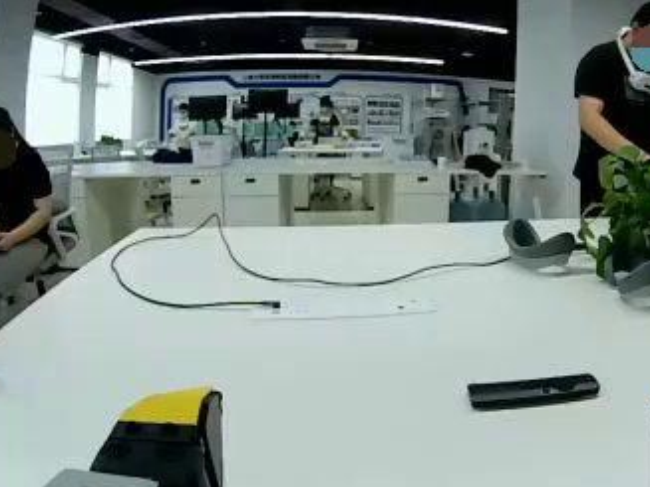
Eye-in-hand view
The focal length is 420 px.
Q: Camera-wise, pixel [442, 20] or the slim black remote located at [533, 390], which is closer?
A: the slim black remote located at [533, 390]
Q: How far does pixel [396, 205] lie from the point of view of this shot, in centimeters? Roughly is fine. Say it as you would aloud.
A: two hundred eighty-four centimetres
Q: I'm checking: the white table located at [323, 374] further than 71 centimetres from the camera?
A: no
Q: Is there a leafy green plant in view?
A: Yes, on the right
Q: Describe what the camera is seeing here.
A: A white table holds a power strip with a black cable, a slim black remote-like object and a plant, with people and office desks around it.
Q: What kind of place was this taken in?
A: It's a bright open office or lab with white desks.
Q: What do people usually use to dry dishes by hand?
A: A dish towel
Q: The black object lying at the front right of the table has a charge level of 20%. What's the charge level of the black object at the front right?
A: 20%
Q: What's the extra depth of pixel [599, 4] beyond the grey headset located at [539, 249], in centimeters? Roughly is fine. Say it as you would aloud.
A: one hundred sixty-one centimetres
